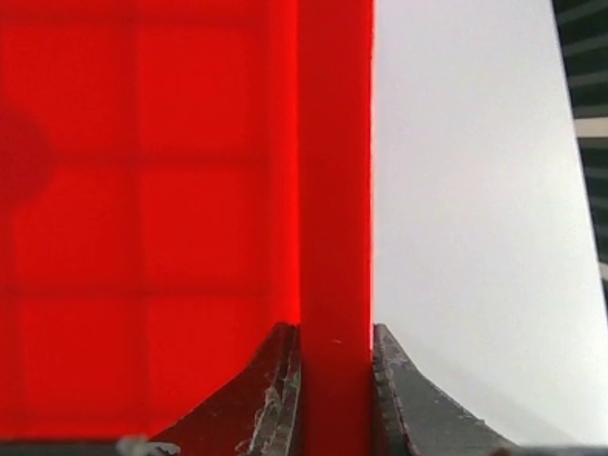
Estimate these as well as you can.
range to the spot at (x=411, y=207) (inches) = 35.5
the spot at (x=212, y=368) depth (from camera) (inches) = 7.6
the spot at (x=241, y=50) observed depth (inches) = 7.1
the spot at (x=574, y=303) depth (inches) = 36.5
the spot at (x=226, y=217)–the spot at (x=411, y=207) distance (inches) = 29.1
